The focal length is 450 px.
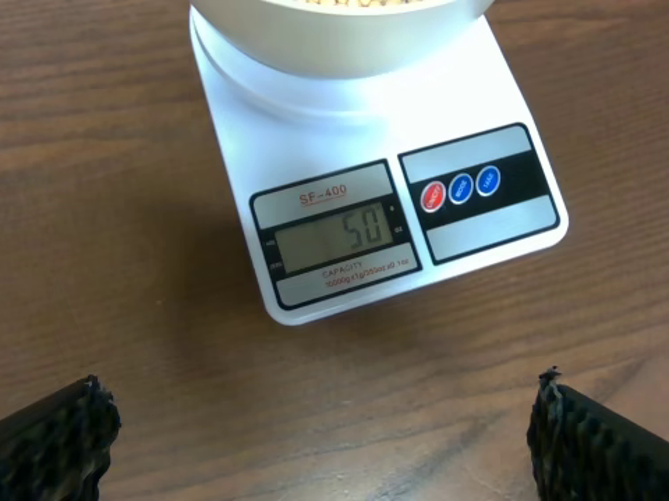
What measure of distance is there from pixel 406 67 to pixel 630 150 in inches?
5.63

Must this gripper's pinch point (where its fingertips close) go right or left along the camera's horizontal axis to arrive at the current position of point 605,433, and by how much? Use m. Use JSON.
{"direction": "right", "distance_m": 0.049}

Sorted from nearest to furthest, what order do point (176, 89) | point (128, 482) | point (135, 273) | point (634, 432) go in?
point (634, 432)
point (128, 482)
point (135, 273)
point (176, 89)

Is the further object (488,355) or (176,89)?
(176,89)

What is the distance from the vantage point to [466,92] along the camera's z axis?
0.226m

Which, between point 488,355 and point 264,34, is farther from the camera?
point 488,355

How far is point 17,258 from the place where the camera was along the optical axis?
0.700 feet

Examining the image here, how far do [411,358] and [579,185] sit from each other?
13.0 cm

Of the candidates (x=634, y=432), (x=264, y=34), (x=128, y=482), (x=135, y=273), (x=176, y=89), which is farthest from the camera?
(x=176, y=89)

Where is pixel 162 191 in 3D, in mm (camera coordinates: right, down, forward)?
(-87, -30, 227)

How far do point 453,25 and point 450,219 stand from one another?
8.4cm

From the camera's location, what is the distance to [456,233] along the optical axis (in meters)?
0.213

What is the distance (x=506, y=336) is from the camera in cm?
21.8

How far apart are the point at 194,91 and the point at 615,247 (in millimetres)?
235

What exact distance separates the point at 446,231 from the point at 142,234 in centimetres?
14.7

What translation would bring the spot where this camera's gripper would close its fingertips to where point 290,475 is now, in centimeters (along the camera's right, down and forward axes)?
(-1.6, 6.4, 10.1)

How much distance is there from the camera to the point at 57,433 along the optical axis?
7.9cm

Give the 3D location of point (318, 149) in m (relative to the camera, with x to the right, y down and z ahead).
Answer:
(-0.008, -0.047, 0.213)

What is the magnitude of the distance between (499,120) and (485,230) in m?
0.056

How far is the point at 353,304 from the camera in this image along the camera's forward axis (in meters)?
0.204

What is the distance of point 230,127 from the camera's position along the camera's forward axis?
0.698 ft

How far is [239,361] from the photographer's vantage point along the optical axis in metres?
0.208

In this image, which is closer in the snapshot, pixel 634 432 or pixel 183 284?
pixel 634 432

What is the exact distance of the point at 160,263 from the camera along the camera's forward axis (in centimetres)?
21.7

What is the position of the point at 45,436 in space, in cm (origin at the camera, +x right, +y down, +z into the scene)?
(-5.0, 3.2, 7.6)

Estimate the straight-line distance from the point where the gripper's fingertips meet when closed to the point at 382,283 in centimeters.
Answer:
11.6

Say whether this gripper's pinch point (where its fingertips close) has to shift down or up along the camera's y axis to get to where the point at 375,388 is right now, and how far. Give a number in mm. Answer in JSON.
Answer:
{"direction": "down", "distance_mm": 30}
